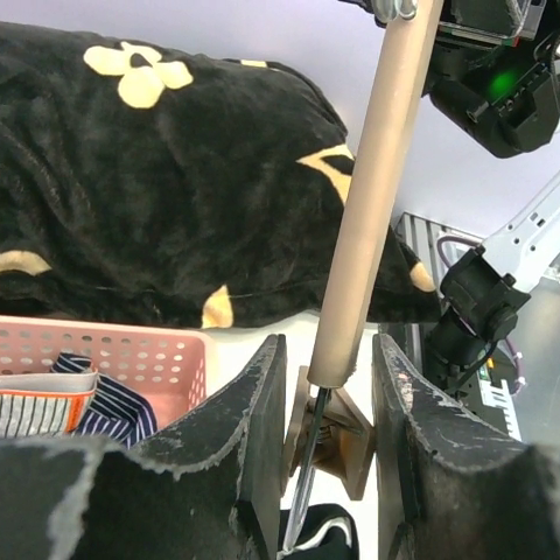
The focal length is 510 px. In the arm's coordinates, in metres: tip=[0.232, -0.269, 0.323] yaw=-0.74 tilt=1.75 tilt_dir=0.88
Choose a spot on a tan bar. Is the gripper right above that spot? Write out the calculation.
Tan bar: at (407, 46)
Where the gripper would land: (331, 344)
Offset right in the image ≈ -0.002 m
Offset up in the image ≈ 0.032 m
Image right, in the arm's axes = (cos(yaw), sin(yaw)) = (cos(-0.74), sin(-0.74)) = (0.738, -0.674)
Image up, in the arm's axes = (-sin(yaw), cos(yaw)) = (0.674, 0.738)
Move = offset right × image right + offset up × image up = -0.002 × (0.738, -0.674) + 0.032 × (0.674, 0.738) = (0.020, 0.025) m
Goal = tip + move = (0.232, -0.269) + (0.020, 0.025) = (0.252, -0.244) m
Length of the move = √(0.020² + 0.025²) = 0.032 m
Lined up (within 0.02 m)? 0.032 ≥ 0.02, so no
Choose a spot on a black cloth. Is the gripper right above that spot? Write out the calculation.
Black cloth: at (88, 175)
Where the gripper would land: (331, 344)
Offset right in the image ≈ -0.172 m
Offset up in the image ≈ 0.275 m
Image right, in the arm's axes = (cos(yaw), sin(yaw)) = (cos(-0.74), sin(-0.74)) = (0.738, -0.674)
Image up, in the arm's axes = (-sin(yaw), cos(yaw)) = (0.674, 0.738)
Move = offset right × image right + offset up × image up = -0.172 × (0.738, -0.674) + 0.275 × (0.674, 0.738) = (0.058, 0.319) m
Goal = tip + move = (0.232, -0.269) + (0.058, 0.319) = (0.290, 0.050) m
Length of the move = √(0.058² + 0.319²) = 0.324 m
Lined up (within 0.02 m)? 0.324 ≥ 0.02, so no
